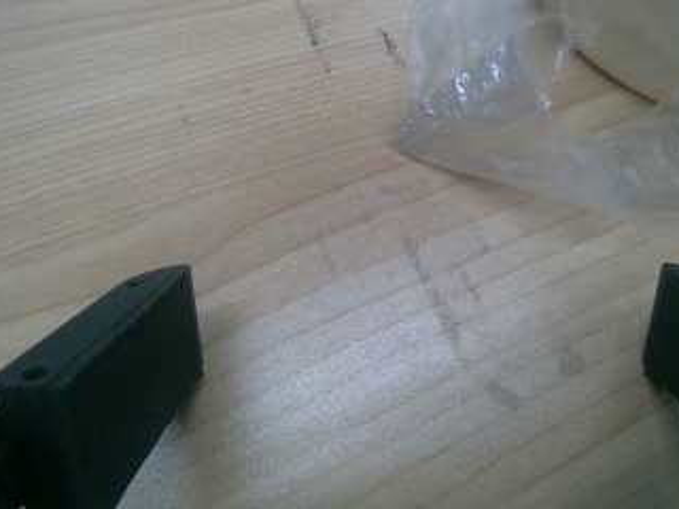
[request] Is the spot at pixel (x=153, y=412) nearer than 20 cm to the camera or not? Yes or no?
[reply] yes
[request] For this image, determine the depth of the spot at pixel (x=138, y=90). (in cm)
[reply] It's roughly 15.3 cm from the lens.
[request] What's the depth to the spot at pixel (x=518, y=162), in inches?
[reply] About 5.2 in.
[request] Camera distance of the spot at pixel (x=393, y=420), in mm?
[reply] That's 108 mm.
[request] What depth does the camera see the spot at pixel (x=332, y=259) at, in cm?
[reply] Somewhere near 12.6 cm.
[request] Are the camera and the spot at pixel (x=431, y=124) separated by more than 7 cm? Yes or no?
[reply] yes
